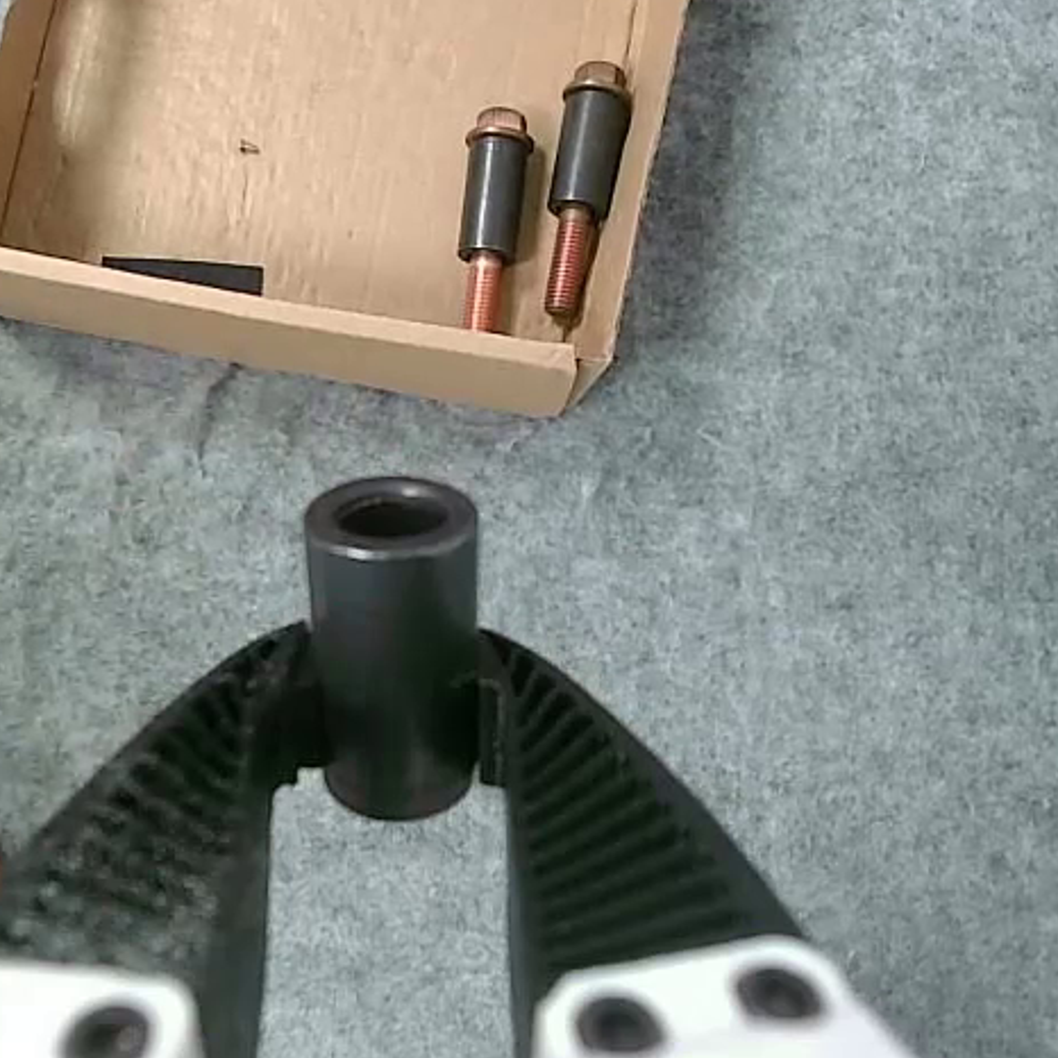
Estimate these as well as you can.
How wide is the black sleeve near 396,568 where the fingers would close on it? Answer in a sentence.
In reality, the black sleeve near 396,568 is 20 mm wide.
What would a ruler say the black sleeve near 396,568 is, lengthwise? Answer in a sentence.
The longest side of the black sleeve near 396,568 is approximately 44 mm.
For this image, determine the depth of the cardboard box near 205,328. Answer in a sentence.
In camera coordinates, the cardboard box near 205,328 has a depth of 277 mm.
